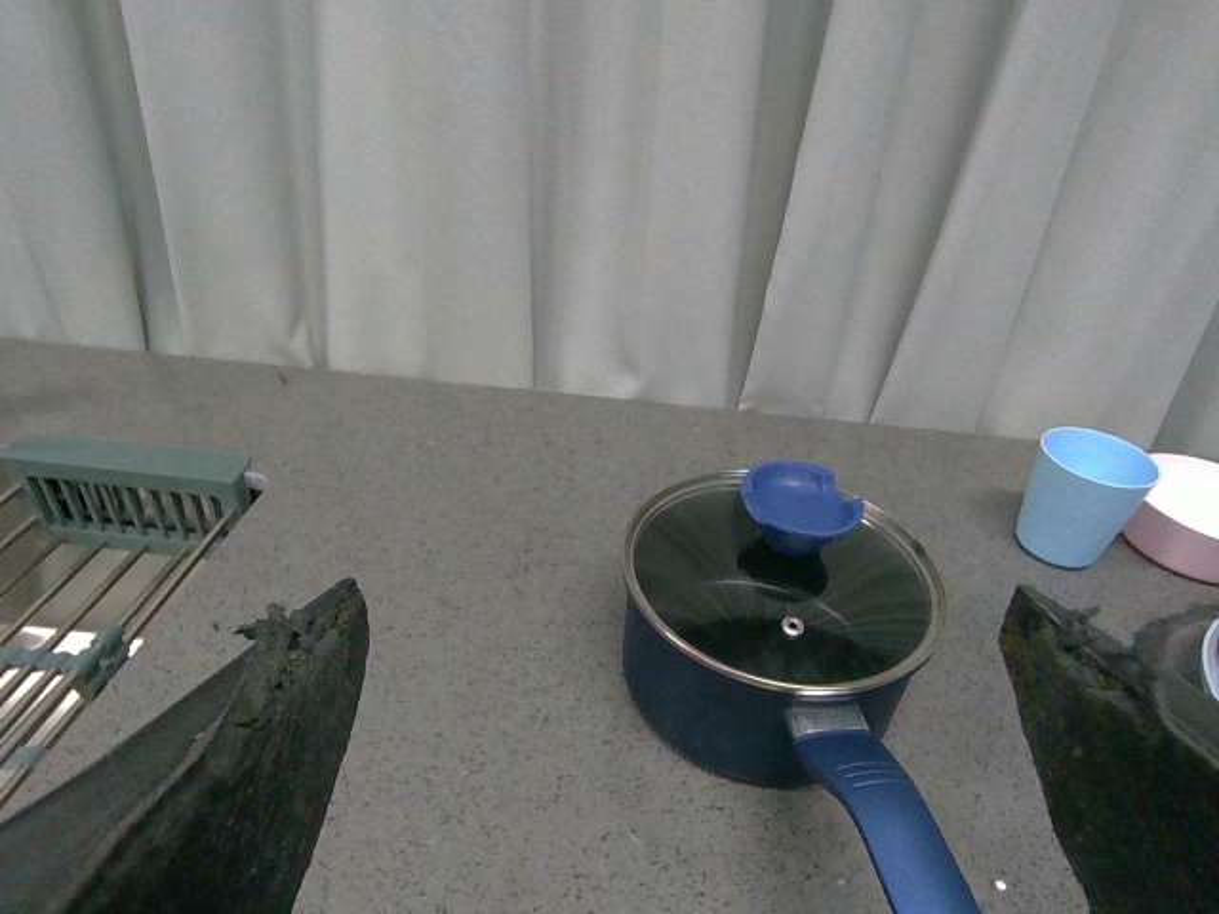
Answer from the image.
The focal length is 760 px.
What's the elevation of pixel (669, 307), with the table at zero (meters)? roughly 0.102m
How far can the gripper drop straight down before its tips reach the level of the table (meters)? roughly 0.275m
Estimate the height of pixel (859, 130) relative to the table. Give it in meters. roughly 0.259m
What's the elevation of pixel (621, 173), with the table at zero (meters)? roughly 0.209m
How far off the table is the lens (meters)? roughly 0.346m
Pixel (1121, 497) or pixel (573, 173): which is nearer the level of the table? pixel (1121, 497)
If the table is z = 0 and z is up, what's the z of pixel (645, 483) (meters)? roughly 0.000m
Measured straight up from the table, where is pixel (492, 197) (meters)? roughly 0.183m
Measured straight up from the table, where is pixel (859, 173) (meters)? roughly 0.228m
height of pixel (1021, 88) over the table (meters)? roughly 0.296m
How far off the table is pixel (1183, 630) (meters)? roughly 0.000m
